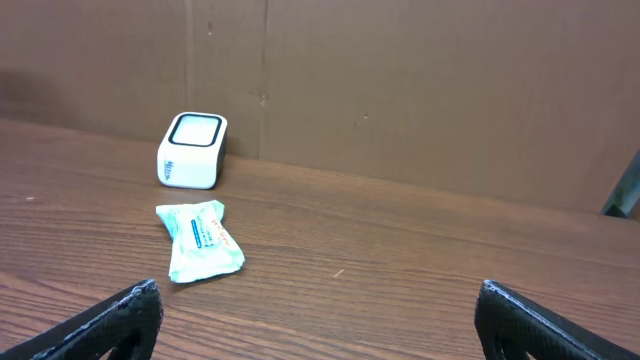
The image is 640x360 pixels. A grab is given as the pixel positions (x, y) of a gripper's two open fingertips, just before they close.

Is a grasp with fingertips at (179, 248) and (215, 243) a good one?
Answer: No

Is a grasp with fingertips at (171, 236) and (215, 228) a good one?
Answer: No

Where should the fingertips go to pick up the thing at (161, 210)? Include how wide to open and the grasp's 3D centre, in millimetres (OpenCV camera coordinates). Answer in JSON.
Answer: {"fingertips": [[158, 258], [235, 237]], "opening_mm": 88, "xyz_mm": [-135, 79, 373]}

